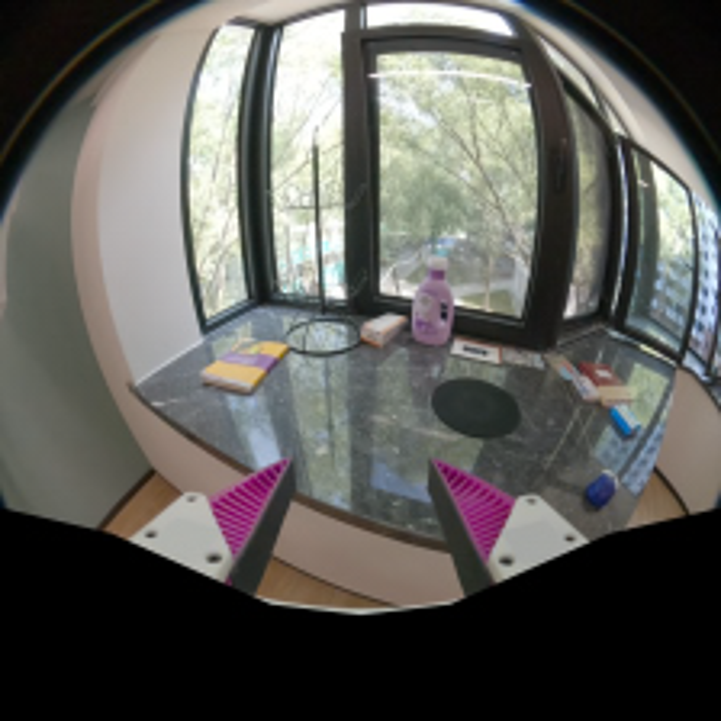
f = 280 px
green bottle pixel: green bottle not visible
the spot at (175, 220) distance from lens (cm): 65.8
lens-to-round black mat distance (cm): 60.7
the pink bottle depth value (cm): 81.2
